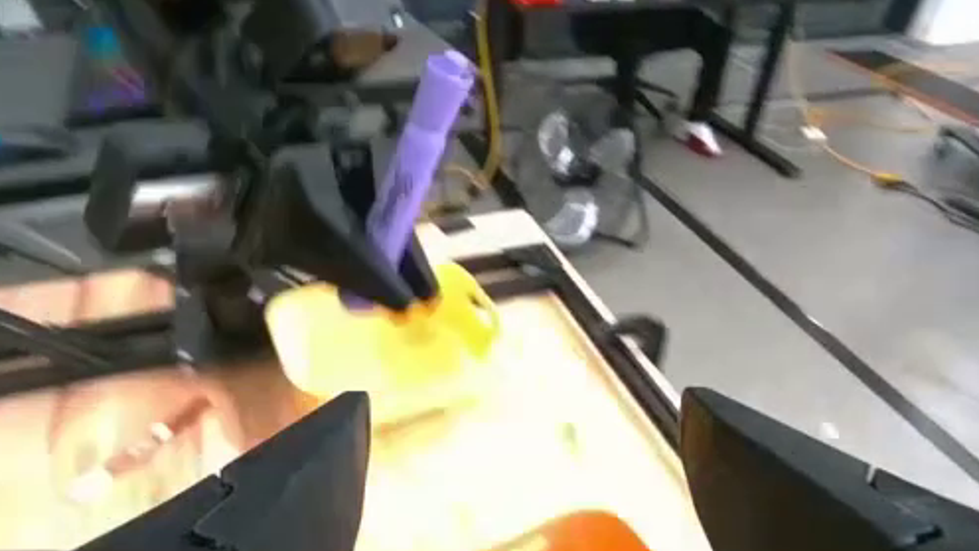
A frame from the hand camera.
**side-to-side offset of the pale purple marker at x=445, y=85 from fingertips
Measure in cm.**
left: 2.0

**Forward gap along the gripper's axis between gripper tips and the pale purple marker in cm?**
13.0

